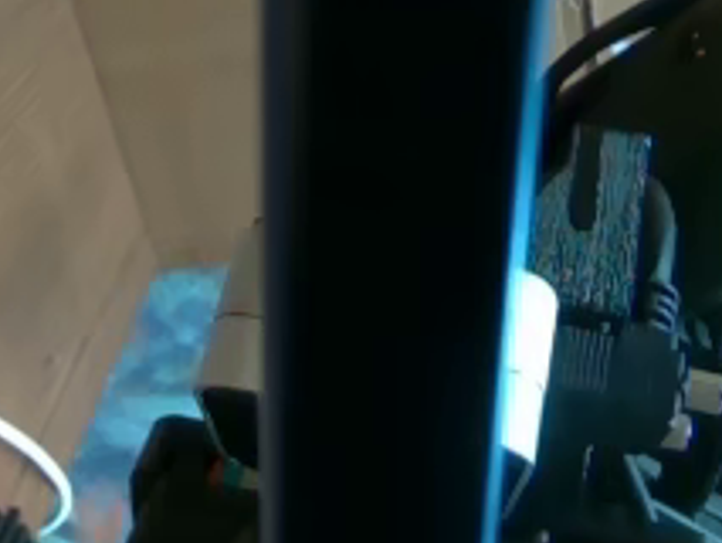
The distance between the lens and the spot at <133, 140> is 102.7 cm.
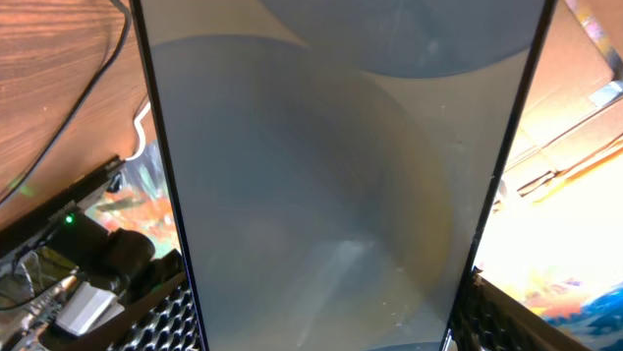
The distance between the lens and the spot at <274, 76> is 6.7 cm.
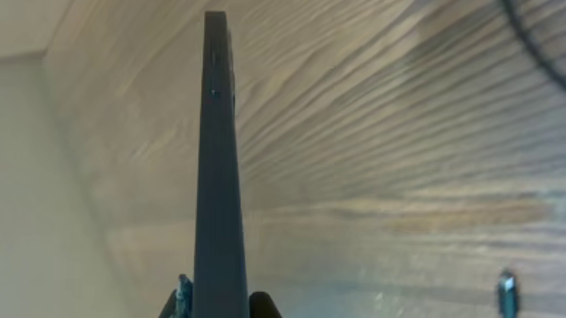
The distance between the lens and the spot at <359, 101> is 34.9 cm.
